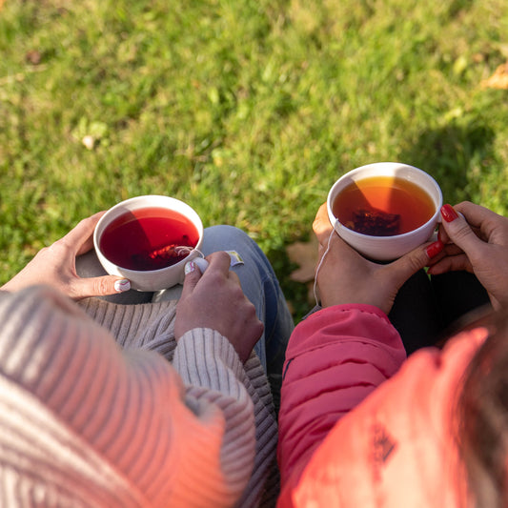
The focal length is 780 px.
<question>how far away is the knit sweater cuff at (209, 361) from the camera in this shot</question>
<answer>0.623 m</answer>
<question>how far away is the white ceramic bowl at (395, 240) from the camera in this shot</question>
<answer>0.716 m</answer>
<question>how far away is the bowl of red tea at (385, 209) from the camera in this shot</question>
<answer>0.771 m</answer>
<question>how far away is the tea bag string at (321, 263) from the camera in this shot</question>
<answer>0.786 m</answer>
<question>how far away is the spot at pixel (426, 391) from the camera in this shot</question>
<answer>0.500 m</answer>
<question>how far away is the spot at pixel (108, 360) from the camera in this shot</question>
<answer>0.485 m</answer>
